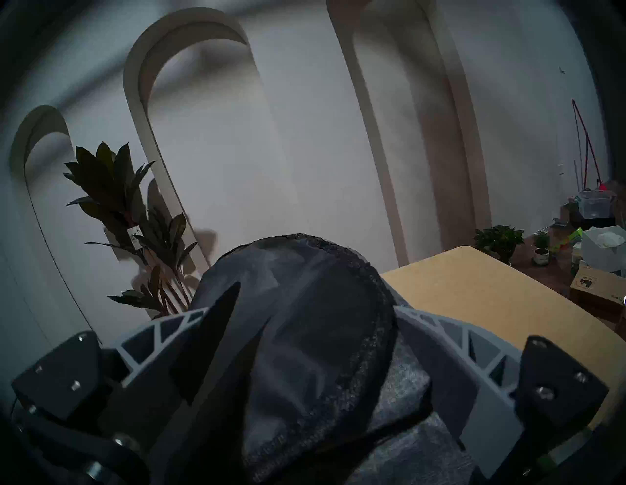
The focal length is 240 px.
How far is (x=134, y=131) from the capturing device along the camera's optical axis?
48.63 inches

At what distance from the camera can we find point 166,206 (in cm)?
137.8

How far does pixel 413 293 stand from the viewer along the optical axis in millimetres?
406

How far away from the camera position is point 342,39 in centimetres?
138.1

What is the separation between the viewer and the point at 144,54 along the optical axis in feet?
4.062

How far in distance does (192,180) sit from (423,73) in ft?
5.710

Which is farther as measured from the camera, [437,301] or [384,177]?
[384,177]

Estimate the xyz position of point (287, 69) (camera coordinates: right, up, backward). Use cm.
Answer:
(-12.4, 97.3, -124.6)

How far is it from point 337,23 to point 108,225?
6.092 ft

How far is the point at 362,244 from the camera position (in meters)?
1.574

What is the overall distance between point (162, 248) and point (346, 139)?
4.135 feet

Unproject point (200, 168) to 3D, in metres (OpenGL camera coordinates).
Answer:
(-0.724, 0.482, -1.517)

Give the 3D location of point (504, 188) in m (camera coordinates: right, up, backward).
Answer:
(1.414, 0.385, -1.537)

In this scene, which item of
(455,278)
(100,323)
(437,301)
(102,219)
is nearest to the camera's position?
(437,301)

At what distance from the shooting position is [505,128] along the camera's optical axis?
4.664ft

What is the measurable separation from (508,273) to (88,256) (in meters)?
2.354

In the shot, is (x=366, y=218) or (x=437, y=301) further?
(x=366, y=218)

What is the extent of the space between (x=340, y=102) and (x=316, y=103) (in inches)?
5.62

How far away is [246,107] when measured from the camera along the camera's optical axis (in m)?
1.442

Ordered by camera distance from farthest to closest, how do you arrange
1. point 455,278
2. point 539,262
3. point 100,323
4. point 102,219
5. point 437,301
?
point 100,323 → point 539,262 → point 102,219 → point 455,278 → point 437,301

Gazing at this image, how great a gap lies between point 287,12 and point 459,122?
4.458 feet

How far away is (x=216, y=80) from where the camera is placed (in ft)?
4.525

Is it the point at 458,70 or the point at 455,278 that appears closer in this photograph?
the point at 455,278
